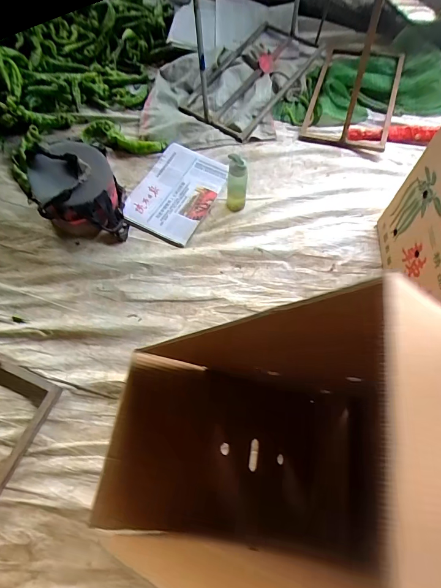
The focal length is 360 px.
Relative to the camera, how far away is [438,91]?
5.076ft

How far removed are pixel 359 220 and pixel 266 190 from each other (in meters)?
0.364

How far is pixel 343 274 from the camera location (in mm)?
1221

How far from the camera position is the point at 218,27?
162.2cm

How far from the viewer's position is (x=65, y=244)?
4.008ft

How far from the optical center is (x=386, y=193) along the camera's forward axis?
4.465 ft

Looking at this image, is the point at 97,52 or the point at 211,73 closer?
the point at 211,73

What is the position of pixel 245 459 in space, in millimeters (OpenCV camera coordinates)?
(59, 383, 829)

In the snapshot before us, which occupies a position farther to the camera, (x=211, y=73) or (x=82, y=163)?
(x=211, y=73)

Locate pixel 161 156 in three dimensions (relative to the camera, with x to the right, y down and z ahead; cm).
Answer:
(-23.2, -54.0, 140.7)

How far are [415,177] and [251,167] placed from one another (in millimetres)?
589

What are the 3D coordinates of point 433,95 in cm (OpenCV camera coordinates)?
(92.2, -86.1, 155.3)

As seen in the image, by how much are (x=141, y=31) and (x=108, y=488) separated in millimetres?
1923

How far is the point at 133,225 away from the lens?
1.276 meters

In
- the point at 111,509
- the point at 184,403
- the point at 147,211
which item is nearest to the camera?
the point at 111,509

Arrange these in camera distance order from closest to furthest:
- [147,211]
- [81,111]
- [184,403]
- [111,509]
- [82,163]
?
[111,509] < [184,403] < [82,163] < [147,211] < [81,111]

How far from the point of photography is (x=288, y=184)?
1389 mm

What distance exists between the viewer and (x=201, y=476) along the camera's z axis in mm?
767

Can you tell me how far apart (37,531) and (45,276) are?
0.718m

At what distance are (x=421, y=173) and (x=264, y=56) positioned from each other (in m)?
1.039

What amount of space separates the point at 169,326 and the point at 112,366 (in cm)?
20.5

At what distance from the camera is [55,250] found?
1214 mm

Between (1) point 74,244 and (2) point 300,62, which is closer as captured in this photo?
(1) point 74,244
